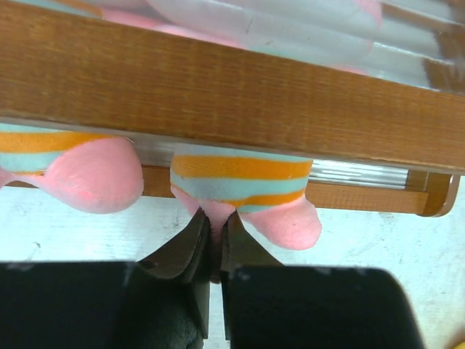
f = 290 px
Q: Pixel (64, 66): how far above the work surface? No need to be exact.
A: 16 cm
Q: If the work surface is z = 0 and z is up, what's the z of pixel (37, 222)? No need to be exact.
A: 0 cm
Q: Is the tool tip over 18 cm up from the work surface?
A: Nope
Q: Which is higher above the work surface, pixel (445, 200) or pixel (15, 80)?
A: Pixel (15, 80)
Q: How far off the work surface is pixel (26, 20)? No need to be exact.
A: 16 cm
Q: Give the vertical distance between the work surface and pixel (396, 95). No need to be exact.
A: 16 cm
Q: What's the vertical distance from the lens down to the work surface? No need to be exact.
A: 21 cm
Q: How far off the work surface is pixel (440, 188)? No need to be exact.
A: 3 cm
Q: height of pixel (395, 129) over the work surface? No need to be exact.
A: 16 cm
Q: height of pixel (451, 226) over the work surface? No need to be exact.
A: 0 cm
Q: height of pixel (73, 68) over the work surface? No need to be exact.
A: 16 cm
